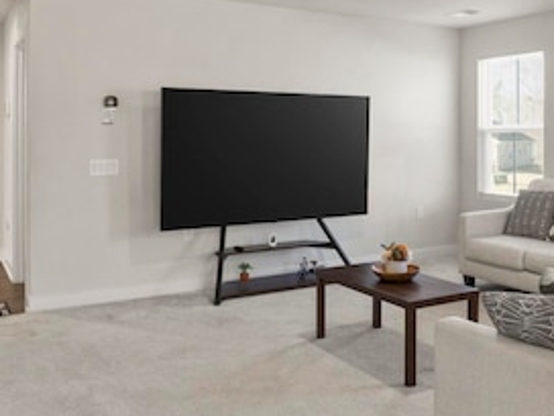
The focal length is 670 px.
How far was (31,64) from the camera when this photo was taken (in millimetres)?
5093

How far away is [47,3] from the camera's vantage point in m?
5.10

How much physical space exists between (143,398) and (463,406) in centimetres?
182

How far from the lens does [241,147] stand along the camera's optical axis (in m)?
5.50

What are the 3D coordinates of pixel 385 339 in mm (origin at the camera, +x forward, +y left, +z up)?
(4265, -705, -821)

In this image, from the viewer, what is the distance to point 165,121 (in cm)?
525

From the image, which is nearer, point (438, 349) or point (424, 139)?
point (438, 349)

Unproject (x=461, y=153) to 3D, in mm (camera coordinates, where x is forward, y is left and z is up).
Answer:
(7004, -2008, 585)

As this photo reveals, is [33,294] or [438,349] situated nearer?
[438,349]

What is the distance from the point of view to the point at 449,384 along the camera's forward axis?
2289 mm

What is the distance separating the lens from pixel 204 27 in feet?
18.4

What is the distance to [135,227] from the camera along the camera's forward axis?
554 cm

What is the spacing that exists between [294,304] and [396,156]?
216cm

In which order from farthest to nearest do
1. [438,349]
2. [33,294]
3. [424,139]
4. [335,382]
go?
1. [424,139]
2. [33,294]
3. [335,382]
4. [438,349]

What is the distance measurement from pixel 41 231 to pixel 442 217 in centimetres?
389

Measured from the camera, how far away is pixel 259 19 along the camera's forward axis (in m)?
5.83

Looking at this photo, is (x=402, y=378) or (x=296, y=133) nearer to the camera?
(x=402, y=378)

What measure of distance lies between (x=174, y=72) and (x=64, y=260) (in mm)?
1667

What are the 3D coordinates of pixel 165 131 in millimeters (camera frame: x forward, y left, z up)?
(5256, 826, 602)

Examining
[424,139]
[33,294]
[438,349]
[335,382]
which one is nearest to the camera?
[438,349]

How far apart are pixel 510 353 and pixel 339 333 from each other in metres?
2.45

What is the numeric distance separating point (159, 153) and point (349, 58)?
79.7 inches

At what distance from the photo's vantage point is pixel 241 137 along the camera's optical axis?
5.49m
